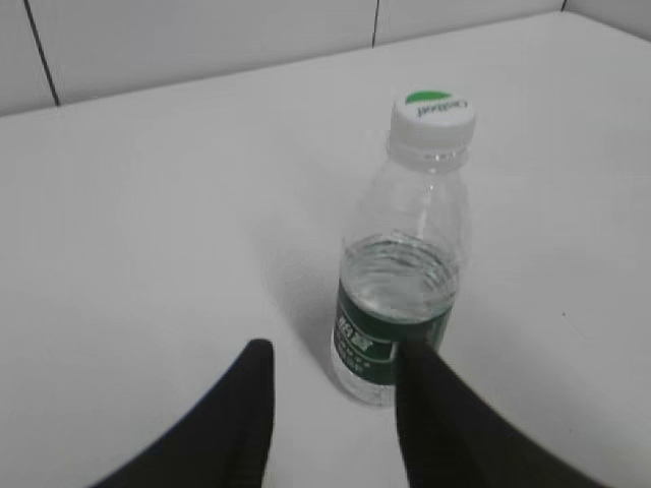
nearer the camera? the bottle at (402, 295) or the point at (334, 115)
Between the bottle at (402, 295) and the point at (334, 115), the one that comes first in depth is the bottle at (402, 295).
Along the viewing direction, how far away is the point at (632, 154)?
The point at (632, 154) lies at roughly 50.6 cm from the camera.
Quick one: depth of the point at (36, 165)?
Looking through the camera, the point at (36, 165) is about 45.8 cm away.
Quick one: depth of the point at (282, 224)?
The estimated depth of the point at (282, 224) from the camera is 40.8 cm.
